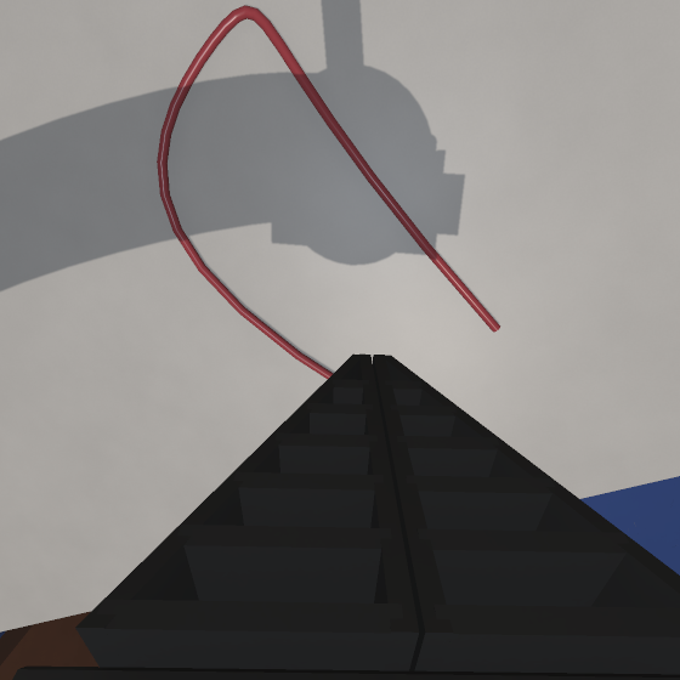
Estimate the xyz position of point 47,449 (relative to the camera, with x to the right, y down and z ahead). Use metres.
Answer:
(-0.177, 0.067, 0.260)

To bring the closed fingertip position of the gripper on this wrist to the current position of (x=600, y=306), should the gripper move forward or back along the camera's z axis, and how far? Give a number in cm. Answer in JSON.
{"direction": "forward", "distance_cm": 8.6}

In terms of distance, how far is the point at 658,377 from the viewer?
20.9cm

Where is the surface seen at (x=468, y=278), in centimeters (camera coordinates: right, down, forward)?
(6.0, -2.9, 20.2)

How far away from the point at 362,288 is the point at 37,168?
16.5 cm

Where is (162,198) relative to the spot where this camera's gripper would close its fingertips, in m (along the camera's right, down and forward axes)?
(-0.090, -0.076, 0.085)

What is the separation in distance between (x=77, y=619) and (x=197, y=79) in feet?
4.83

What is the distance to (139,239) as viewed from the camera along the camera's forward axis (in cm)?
21.1

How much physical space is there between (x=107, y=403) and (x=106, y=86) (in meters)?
0.16

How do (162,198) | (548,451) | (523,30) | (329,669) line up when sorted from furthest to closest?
1. (548,451)
2. (162,198)
3. (523,30)
4. (329,669)

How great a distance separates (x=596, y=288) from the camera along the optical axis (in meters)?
0.20

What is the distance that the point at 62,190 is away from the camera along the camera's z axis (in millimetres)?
206

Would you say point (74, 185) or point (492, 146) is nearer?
point (492, 146)

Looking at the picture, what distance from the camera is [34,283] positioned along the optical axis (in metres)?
0.22

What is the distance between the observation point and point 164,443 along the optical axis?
0.821ft

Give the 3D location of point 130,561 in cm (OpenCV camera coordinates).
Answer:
(-13.9, 14.7, 28.5)

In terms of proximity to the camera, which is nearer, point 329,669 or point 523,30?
point 329,669

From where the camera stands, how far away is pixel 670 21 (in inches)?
6.40

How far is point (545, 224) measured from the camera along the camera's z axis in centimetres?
19.1

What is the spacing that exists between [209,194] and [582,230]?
16.9cm

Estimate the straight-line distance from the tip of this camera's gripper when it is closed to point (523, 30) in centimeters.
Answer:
15.5

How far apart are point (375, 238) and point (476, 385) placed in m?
0.09

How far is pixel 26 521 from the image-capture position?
11.10 inches

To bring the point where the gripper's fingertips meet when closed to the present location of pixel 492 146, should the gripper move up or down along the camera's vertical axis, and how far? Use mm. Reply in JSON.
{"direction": "up", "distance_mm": 92}

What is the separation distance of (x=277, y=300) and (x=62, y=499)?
7.77 inches

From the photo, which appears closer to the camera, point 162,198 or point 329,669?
point 329,669

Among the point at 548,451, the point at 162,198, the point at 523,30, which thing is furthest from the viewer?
the point at 548,451
